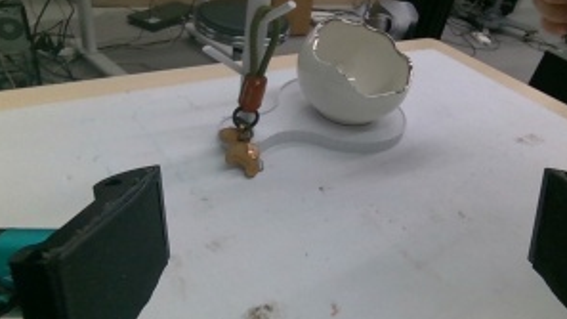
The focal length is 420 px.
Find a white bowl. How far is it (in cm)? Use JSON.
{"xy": [354, 63], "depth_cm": 52.8}
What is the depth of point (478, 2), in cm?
368.4
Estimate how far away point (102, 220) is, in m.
0.065
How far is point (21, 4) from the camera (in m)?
1.414
